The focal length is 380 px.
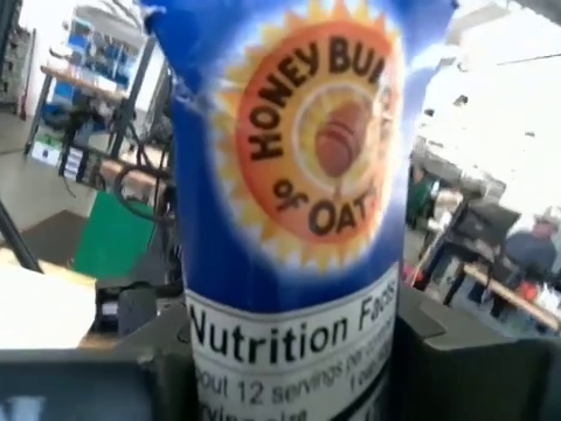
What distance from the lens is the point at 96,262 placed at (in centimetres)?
181.6

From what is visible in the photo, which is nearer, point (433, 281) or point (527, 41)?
point (527, 41)

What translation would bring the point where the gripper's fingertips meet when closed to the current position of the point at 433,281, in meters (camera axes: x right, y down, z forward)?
(1.747, 0.799, 4.481)

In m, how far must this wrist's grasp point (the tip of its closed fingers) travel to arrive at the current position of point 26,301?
0.713

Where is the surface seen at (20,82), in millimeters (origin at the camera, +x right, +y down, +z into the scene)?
(-3441, -1698, 4690)

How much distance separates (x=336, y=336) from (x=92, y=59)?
514.0 cm

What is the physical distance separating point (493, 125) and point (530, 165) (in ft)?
2.031

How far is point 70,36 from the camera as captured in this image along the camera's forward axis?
432.4cm

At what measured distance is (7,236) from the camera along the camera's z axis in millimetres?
649

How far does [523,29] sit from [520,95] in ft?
2.899

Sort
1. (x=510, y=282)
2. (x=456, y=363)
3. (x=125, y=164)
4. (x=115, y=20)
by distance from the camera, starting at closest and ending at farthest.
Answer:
(x=456, y=363), (x=125, y=164), (x=510, y=282), (x=115, y=20)

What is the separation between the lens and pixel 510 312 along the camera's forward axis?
346.2cm

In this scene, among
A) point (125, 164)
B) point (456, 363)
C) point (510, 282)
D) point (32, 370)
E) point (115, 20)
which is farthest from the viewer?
point (115, 20)

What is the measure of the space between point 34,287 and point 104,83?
430.8 cm

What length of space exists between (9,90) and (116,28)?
1.874m

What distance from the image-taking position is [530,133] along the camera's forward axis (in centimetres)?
433.7

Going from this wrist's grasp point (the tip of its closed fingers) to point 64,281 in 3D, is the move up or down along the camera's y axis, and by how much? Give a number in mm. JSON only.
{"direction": "down", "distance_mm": 116}

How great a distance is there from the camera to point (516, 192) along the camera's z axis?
4424 millimetres

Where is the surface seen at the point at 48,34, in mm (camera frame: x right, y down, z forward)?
(-2827, -2150, 4351)

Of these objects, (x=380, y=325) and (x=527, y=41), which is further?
(x=527, y=41)

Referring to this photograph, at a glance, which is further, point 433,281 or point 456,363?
point 433,281

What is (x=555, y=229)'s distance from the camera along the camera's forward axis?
3790mm

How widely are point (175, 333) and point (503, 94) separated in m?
5.238

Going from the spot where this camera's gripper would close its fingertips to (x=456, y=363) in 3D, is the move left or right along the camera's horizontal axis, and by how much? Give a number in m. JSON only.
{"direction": "right", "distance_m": 0.025}

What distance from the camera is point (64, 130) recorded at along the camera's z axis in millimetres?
2057

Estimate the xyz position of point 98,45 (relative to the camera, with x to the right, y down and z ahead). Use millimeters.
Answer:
(-2155, -1964, 4301)

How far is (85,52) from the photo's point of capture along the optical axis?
14.157 ft
